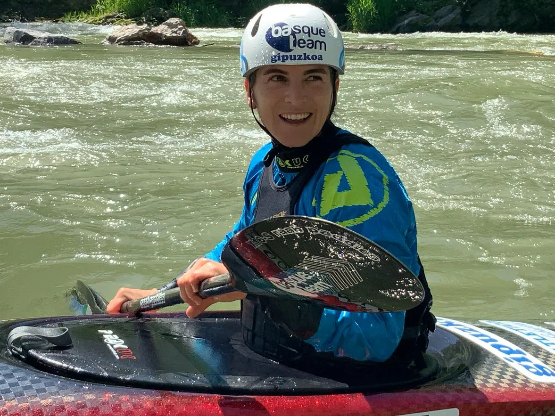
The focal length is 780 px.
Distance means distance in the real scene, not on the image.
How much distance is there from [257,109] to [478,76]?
29.2 feet

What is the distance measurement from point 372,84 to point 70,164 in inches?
194

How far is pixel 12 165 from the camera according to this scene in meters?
6.18

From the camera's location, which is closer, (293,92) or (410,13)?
(293,92)

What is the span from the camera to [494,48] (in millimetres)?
15257

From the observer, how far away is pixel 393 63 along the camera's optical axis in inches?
492

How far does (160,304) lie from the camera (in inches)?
94.7

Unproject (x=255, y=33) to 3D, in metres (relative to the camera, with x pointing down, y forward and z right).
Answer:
(-0.48, 2.15, -0.06)

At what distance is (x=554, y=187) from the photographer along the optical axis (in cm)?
564

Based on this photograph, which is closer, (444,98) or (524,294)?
(524,294)

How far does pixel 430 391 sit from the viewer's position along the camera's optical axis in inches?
89.6

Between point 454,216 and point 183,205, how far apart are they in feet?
5.90

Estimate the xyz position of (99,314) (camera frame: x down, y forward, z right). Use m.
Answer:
(0.37, 2.72, -0.61)

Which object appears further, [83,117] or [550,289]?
[83,117]

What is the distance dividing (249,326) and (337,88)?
2.47 ft

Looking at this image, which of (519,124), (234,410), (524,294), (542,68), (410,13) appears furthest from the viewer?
(410,13)

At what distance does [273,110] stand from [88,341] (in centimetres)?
87

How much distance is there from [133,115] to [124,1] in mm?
14236

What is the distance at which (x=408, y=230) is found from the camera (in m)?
2.14

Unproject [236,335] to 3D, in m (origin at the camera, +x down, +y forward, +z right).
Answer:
(0.40, 2.44, -0.13)

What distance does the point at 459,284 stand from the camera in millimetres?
4074

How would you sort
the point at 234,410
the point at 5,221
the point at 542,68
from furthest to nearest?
the point at 542,68 > the point at 5,221 > the point at 234,410

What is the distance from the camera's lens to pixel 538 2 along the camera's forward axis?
22354 mm
